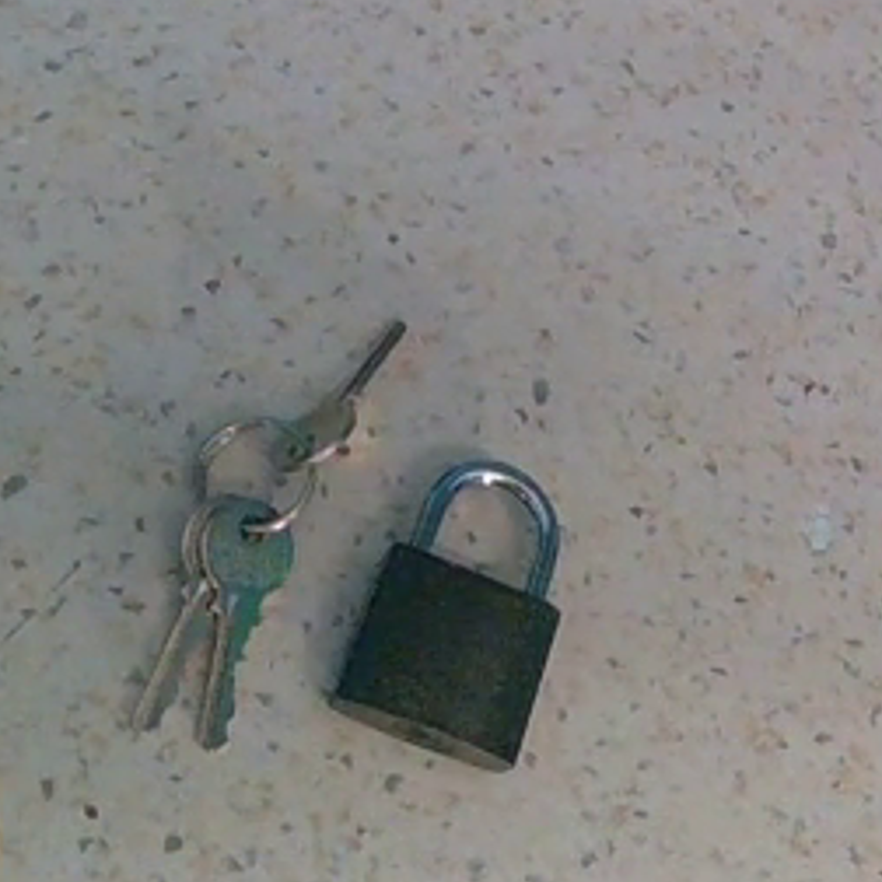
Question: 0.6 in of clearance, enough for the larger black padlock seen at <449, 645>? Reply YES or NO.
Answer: NO

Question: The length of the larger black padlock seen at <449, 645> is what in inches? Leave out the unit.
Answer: 2.0

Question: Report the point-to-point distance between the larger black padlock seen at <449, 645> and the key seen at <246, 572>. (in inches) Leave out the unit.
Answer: 1.4

